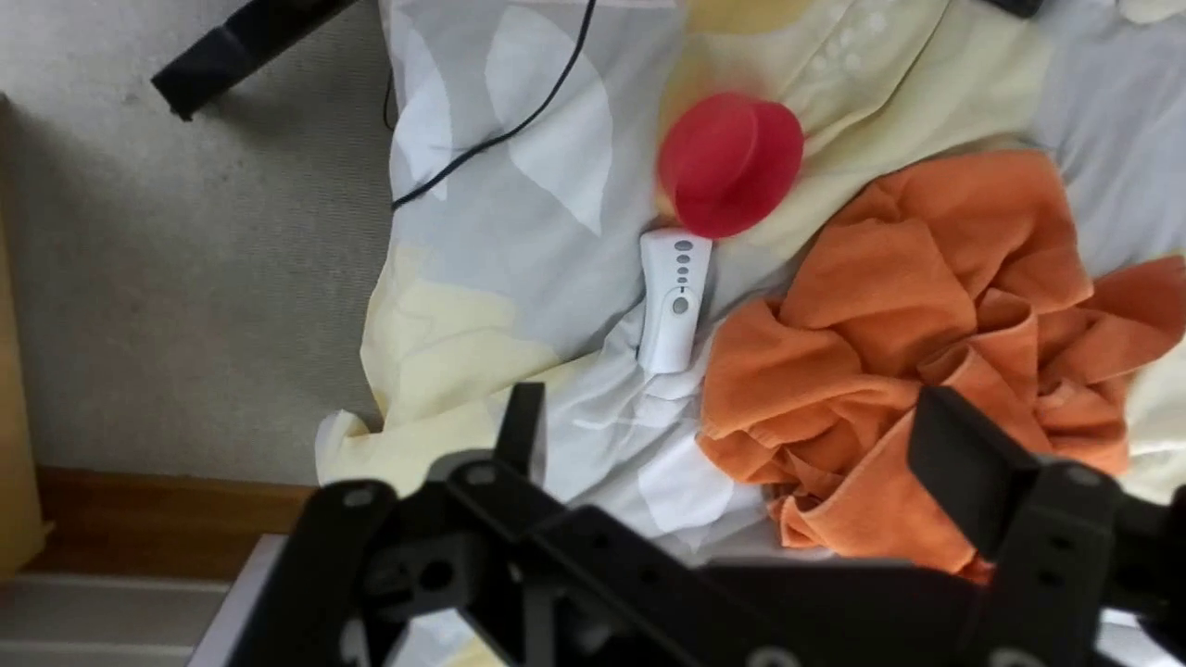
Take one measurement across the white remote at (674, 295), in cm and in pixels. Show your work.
Actual size ≈ 13.0 cm
Edges: (672, 372), (676, 228)
Apparent size = sqrt((676 - 672)^2 + (372 - 228)^2) = 144 px
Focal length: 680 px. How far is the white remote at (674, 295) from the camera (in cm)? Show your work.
Depth = focal length * actual size / apparent size = 680 * 13.0 / 144 = 61.4 cm
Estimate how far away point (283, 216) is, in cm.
122.6
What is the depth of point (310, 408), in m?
1.33
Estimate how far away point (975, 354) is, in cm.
58.9
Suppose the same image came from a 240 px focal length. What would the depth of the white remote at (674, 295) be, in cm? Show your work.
Depth = focal length * actual size / apparent size = 240 * 13.0 / 144 = 21.7 cm
